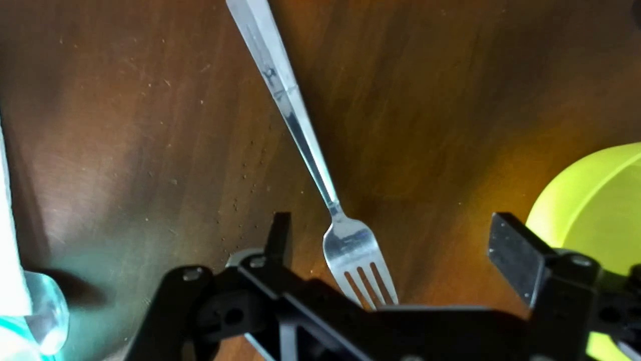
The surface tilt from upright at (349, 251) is 90°.
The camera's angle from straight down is 12°.
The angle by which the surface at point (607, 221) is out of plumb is 89°.
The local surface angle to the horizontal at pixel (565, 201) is 76°.
